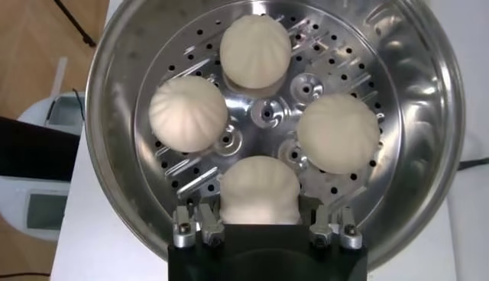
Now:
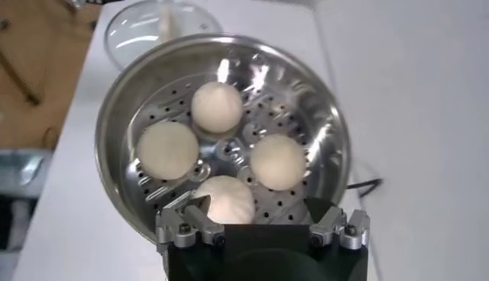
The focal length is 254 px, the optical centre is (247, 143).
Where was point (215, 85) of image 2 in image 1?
[251, 21]
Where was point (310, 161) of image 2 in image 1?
[385, 132]
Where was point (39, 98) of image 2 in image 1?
[93, 41]
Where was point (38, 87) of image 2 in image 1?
[93, 29]
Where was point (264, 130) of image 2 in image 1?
[320, 87]
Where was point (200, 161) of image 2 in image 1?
[230, 128]
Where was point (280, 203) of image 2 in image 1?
[334, 190]
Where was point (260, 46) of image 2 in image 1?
out of view
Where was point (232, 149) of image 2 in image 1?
[274, 112]
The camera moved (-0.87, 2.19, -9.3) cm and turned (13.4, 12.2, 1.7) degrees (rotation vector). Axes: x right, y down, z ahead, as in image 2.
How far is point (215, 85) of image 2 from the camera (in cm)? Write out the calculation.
Same point in image 1: (251, 21)
Lens distortion: small
Corrected for the turn = (251, 21) rotated by (-13.4, -12.2, -1.7) degrees = (195, 87)
Shift in x = 195 - 215 = -20 px
Pixels from centre = 195 - 247 = -52 px
Depth = (focal length × move right - pixels from centre × move ahead) / shift = (254 × (-0.87) - (-52) × (-9.3)) / (-20) = (-220.98 - 483.6) / (-20) = -704.58 / (-20) = 35.2 cm
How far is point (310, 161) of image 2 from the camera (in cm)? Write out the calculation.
Same point in image 1: (385, 132)
Lens distortion: small
Corrected for the turn = (385, 132) rotated by (-13.4, -12.2, -1.7) degrees = (323, 188)
Shift in y = 188 - 161 = 27 px
Pixels from centre = 188 - 143 = 45 px
Depth = (focal length × move down - pixels from centre × move ahead) / shift = (254 × 2.19 - 45 × (-9.3)) / 27 = (556.26 - (-418.5)) / 27 = 974.76 / 27 = 36.1 cm
